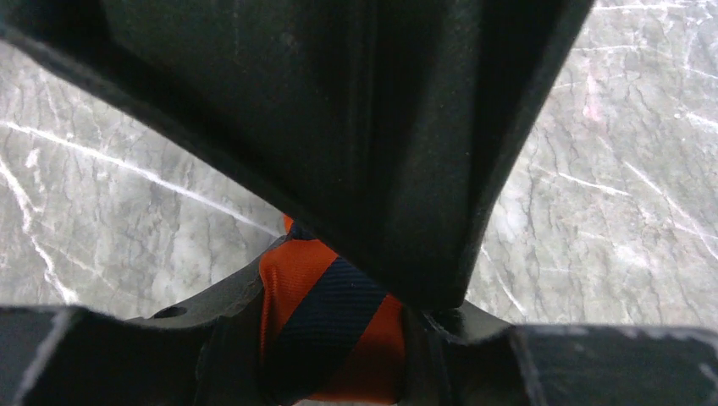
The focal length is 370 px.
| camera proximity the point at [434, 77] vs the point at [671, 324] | the point at [434, 77] |
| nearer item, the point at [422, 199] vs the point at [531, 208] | the point at [422, 199] |
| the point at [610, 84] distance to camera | 17 cm |
